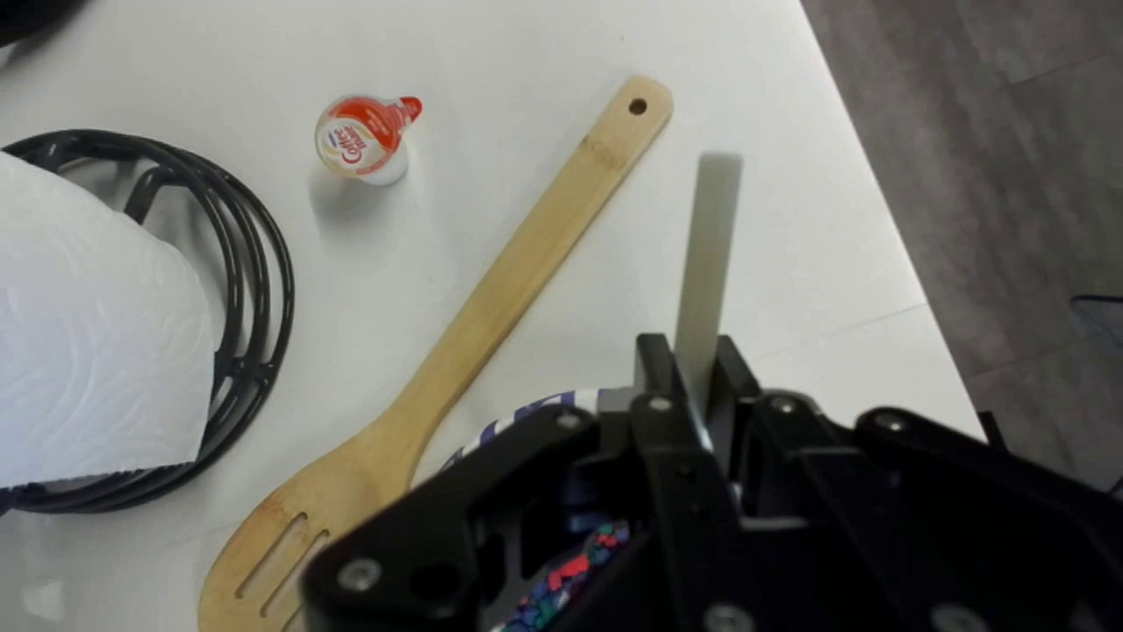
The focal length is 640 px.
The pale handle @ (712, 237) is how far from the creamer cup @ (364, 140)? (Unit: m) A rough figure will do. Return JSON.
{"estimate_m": 0.18}
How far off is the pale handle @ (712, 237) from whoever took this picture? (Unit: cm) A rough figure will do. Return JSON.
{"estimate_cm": 15}
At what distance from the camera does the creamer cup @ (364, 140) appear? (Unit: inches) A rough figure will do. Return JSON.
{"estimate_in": 11}
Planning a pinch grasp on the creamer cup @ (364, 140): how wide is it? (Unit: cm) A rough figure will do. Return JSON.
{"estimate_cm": 4}
